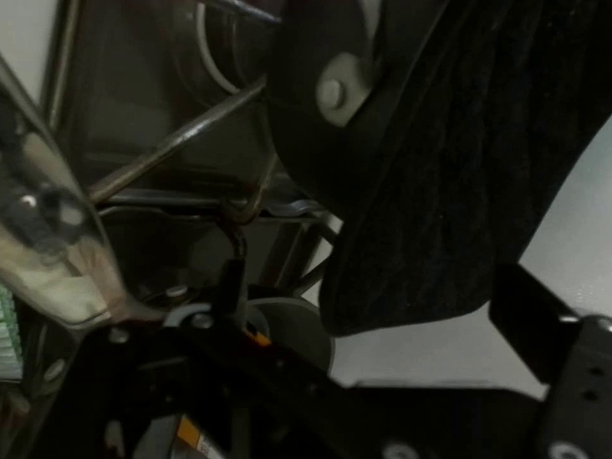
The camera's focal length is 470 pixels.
Which one is more in the foreground, pixel 355,428 or pixel 412,90?
Pixel 355,428
Work out how far pixel 188,108 is from the camera's viewpoint.
9.6 inches
Find how much deeper pixel 248,180 is than pixel 85,315 in this image.
5.8 inches
Which of pixel 309,109 and pixel 605,402 is at the greater distance from the camera?
Pixel 309,109
